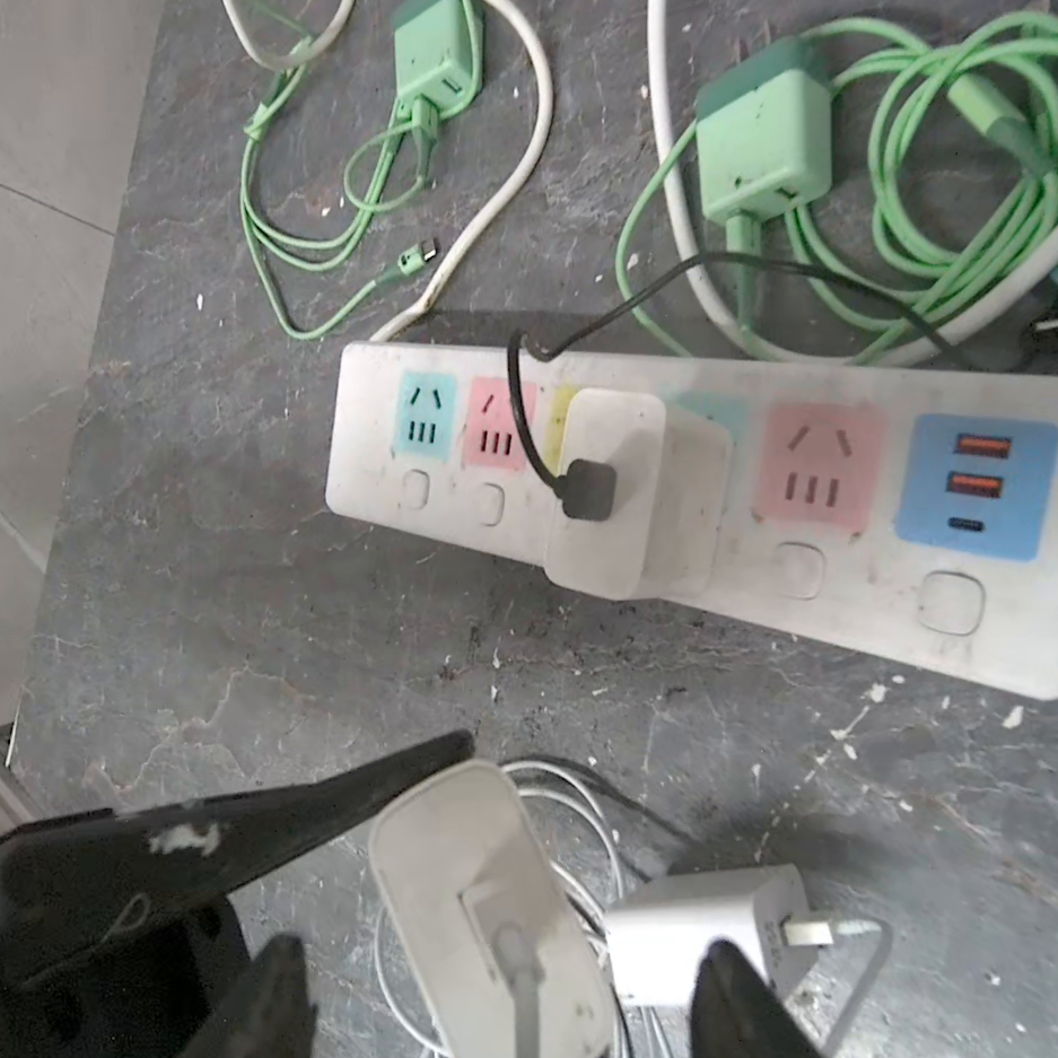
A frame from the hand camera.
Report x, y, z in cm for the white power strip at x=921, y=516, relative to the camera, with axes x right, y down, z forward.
(11.9, -0.6, 21.5)

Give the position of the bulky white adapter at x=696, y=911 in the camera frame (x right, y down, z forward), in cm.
(5.7, 10.4, 22.4)

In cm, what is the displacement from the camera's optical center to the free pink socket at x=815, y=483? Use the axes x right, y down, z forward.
(9.6, -1.5, 23.3)

